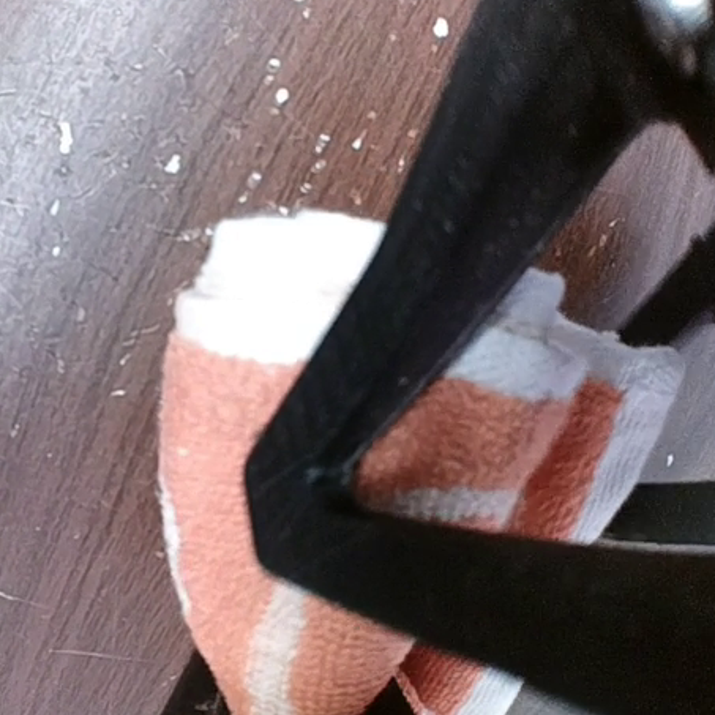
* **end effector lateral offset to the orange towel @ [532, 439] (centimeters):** right by 3.0
